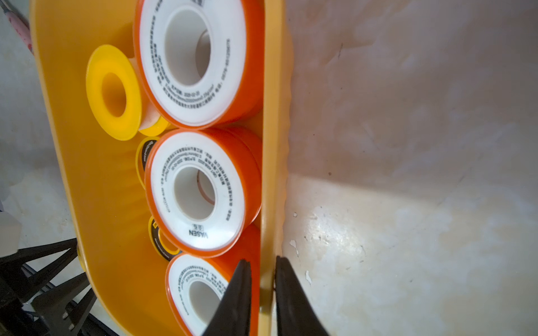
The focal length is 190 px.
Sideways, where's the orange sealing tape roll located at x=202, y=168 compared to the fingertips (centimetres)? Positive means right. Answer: -3.5
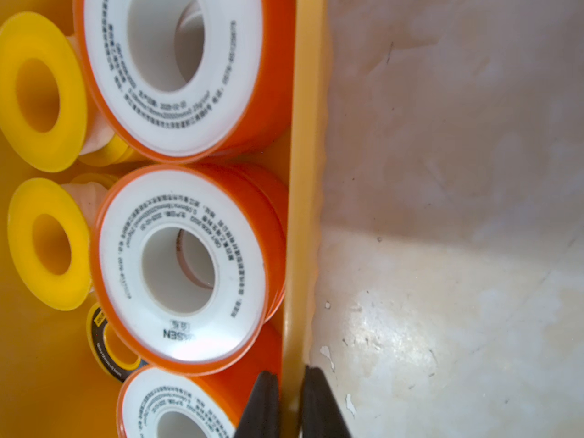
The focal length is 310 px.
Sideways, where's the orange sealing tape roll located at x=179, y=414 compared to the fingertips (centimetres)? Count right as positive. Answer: -4.8
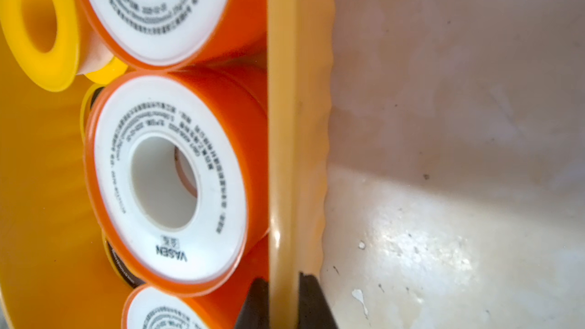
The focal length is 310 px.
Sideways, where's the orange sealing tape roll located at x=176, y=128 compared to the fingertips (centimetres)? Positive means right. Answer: -3.6
